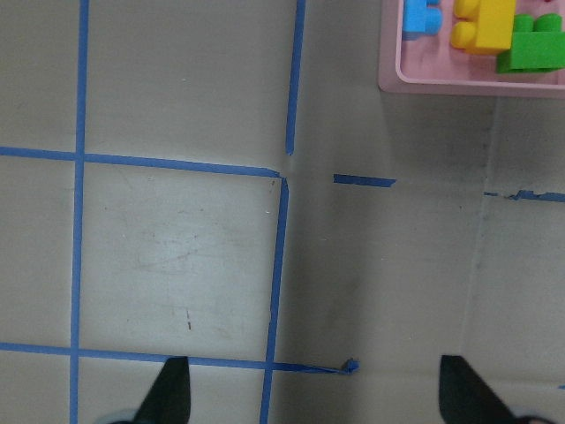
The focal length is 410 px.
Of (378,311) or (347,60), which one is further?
(378,311)

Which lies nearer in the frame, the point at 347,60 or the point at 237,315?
the point at 347,60

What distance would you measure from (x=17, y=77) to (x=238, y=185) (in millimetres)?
271

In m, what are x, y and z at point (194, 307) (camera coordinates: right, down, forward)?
(-0.116, 0.118, 0.504)

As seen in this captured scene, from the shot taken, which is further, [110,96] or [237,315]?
[237,315]

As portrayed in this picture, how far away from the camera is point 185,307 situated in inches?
19.83

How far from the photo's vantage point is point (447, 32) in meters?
0.45

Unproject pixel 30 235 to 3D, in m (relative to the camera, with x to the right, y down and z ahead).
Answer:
(-0.306, 0.029, 0.487)

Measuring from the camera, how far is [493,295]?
518 mm

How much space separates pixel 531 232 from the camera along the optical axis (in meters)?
0.50

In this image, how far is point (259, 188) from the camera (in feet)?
1.58

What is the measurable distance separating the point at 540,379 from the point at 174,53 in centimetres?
61.3

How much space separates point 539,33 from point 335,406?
1.642ft

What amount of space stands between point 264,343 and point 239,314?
0.05 meters

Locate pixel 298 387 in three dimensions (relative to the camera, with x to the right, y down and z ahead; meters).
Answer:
(0.012, 0.227, 0.531)

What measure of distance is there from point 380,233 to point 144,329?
1.022ft

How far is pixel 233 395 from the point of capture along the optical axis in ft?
1.71

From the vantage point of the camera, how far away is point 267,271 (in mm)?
499

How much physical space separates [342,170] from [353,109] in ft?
0.23

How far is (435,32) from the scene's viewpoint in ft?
1.47

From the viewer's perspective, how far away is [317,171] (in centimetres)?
48.1
